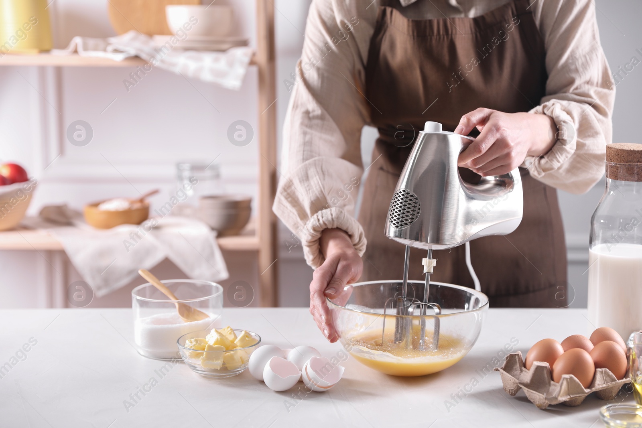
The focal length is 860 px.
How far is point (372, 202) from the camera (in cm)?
166.1
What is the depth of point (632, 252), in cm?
109.1
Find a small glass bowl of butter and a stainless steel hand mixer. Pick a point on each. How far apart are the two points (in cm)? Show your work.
Small glass bowl of butter: at (218, 351), depth: about 104.5 cm
Stainless steel hand mixer: at (443, 218), depth: about 97.8 cm
Offset in the image plane: about 31.1 cm
Depth offset = 104.5 - 97.8 = 6.7 cm
Total distance = sqrt(offset in the image plane^2 + depth offset^2) = sqrt(31.1^2 + 6.7^2) = 31.8 cm
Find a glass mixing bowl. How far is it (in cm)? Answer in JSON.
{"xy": [408, 352], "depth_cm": 104.0}
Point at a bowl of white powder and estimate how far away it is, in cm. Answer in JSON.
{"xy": [166, 316], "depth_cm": 114.9}
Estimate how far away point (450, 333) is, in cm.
103.1
